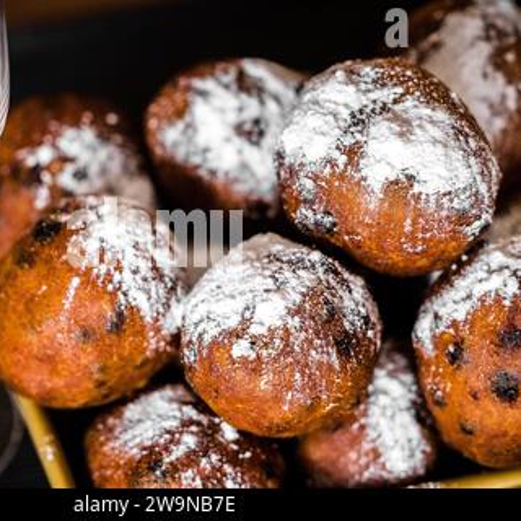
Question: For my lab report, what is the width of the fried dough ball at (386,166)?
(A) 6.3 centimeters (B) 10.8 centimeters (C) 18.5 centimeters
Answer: A

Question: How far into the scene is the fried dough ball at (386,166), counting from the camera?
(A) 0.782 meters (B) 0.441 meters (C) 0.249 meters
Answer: B

